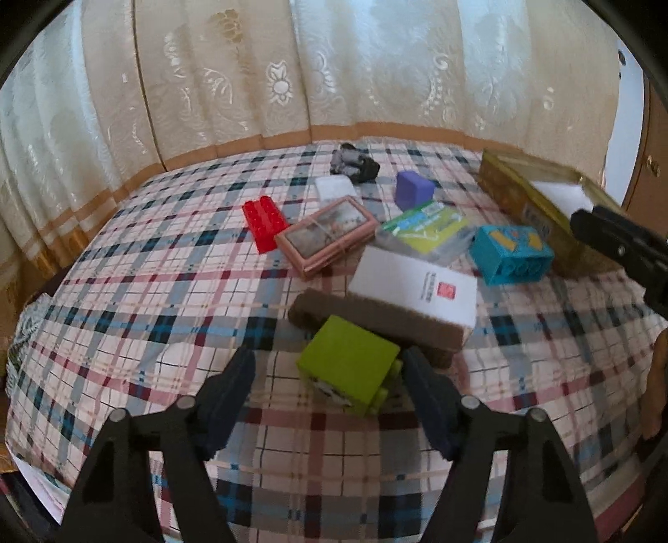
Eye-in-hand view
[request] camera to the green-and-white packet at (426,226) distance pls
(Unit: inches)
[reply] Its depth is about 7.1 inches.
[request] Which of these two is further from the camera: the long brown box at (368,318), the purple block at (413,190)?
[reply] The farther one is the purple block.
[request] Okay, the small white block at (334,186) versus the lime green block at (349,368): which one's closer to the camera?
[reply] The lime green block is closest.
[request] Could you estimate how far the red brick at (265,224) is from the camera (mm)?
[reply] It's about 209 millimetres away.
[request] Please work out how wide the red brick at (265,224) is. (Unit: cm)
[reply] I'd put it at 3.1 centimetres.
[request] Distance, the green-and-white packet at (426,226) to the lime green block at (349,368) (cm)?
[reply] I get 12.8 centimetres.
